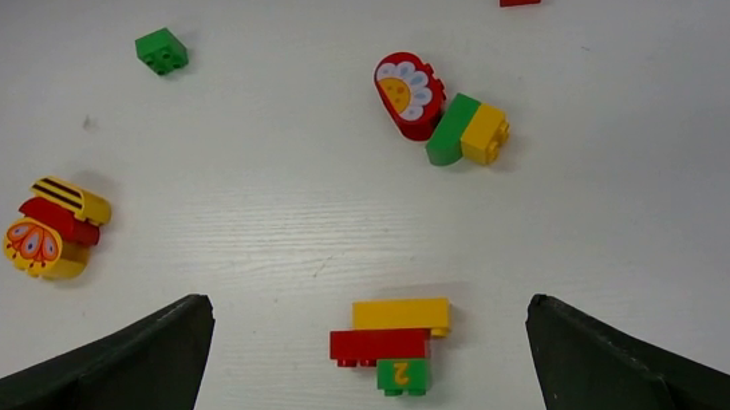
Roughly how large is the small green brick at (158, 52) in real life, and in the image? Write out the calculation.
Actual span ≈ 3.7 cm
Endpoints: (142, 60), (181, 43)
Apparent span = √((181 − 142)² + (60 − 43)²) = 43 px
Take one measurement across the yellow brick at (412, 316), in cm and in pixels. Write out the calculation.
Actual span ≈ 6.3 cm
Endpoints: (352, 316), (449, 316)
Apparent span = 449 − 352 = 97 px
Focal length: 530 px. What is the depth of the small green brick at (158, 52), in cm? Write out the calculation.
Depth = focal length × actual span / apparent span = 530 × 3.7 / 43 = 45.6 cm
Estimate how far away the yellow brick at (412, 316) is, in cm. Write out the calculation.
Depth = focal length × actual span / apparent span = 530 × 6.3 / 97 = 34.4 cm
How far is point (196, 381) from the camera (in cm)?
13.8
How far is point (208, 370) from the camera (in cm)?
39.9
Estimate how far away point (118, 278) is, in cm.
43.8
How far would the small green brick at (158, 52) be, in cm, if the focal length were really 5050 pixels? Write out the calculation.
Depth = focal length × actual span / apparent span = 5050 × 3.7 / 43 = 434.5 cm
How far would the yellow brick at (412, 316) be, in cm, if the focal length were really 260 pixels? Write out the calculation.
Depth = focal length × actual span / apparent span = 260 × 6.3 / 97 = 16.9 cm
